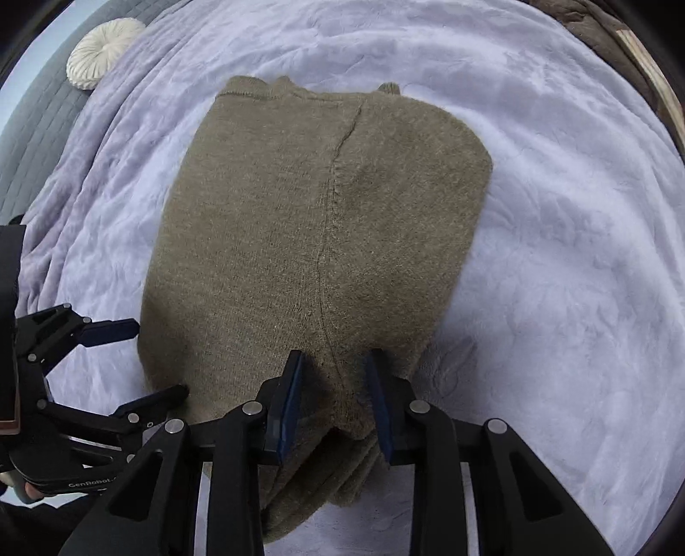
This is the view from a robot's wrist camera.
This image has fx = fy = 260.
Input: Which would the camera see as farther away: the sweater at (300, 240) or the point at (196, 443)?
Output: the sweater at (300, 240)
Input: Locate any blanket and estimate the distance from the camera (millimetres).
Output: (557, 257), 106 mm
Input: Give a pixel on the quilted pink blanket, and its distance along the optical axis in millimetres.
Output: no quilted pink blanket visible
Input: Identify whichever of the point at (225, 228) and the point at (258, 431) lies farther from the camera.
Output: the point at (225, 228)
